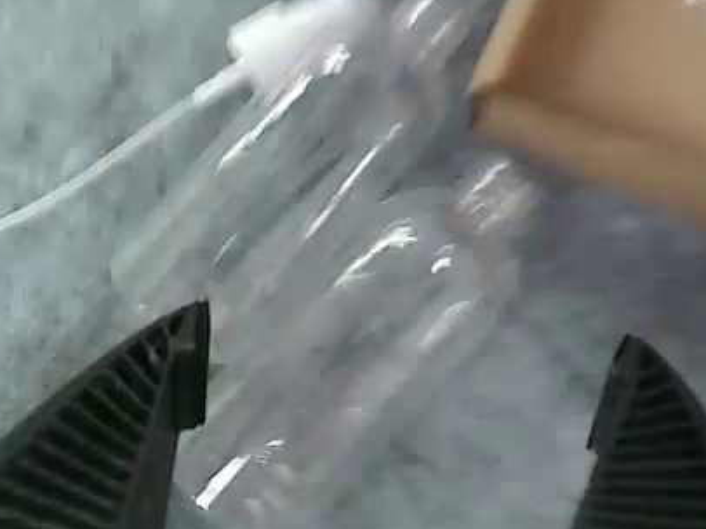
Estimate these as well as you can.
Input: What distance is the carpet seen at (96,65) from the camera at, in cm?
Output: 24.2
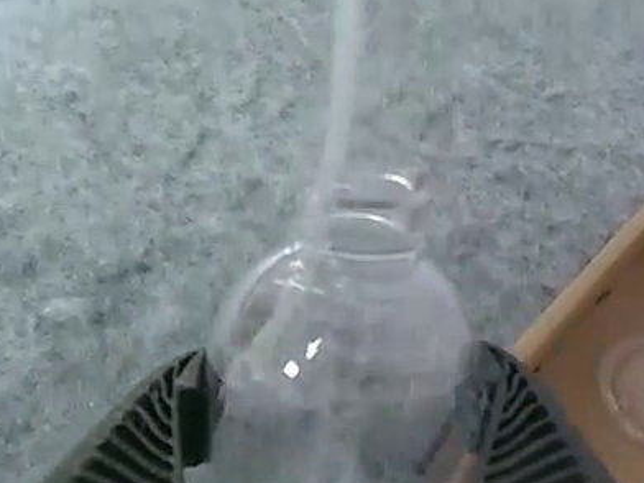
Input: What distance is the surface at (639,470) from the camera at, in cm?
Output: 23.5
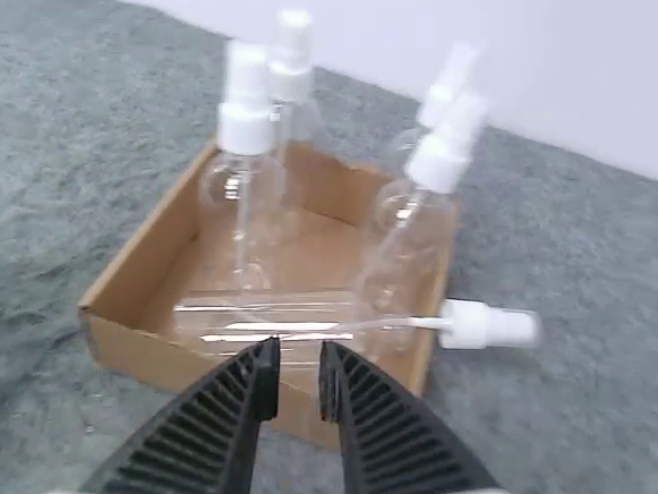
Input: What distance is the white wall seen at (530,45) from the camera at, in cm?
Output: 48.9
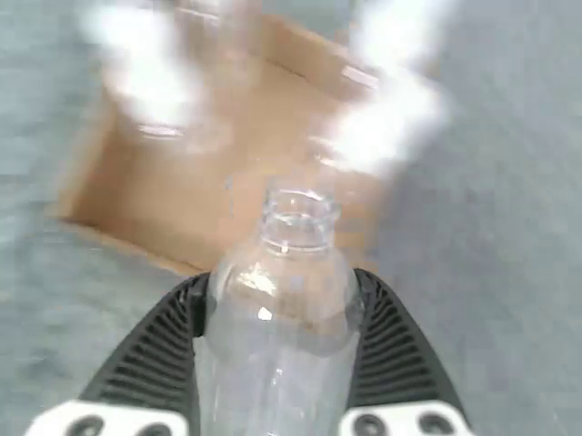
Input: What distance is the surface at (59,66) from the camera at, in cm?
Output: 26.6
